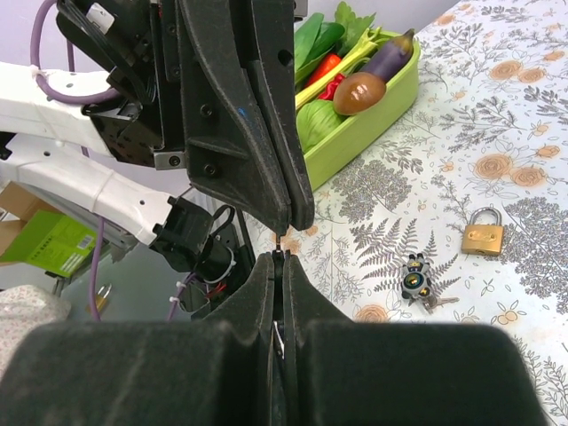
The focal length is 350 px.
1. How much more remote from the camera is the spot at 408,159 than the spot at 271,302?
16.0 inches.
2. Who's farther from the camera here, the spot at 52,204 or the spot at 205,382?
The spot at 52,204.
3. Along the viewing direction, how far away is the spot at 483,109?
18.8 inches.
